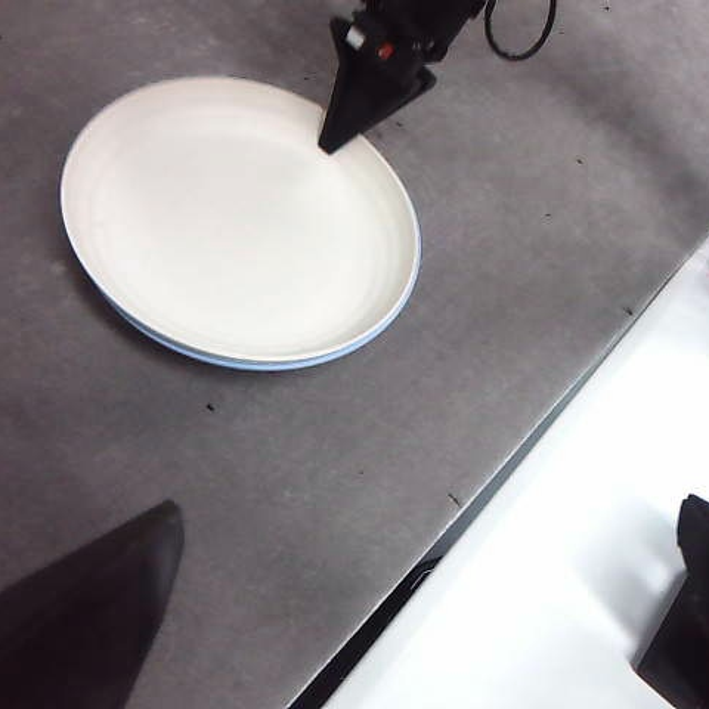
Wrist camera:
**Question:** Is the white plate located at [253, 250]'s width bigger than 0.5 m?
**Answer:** No

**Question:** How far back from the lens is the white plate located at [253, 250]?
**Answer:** 0.447 m

